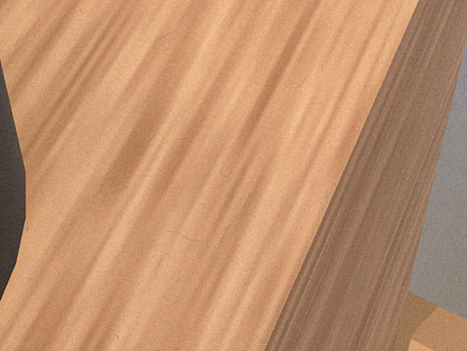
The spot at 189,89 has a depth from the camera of 31.2 cm.
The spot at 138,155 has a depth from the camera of 29.8 cm.
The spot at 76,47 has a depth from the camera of 32.2 cm.
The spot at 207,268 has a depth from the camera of 27.6 cm.
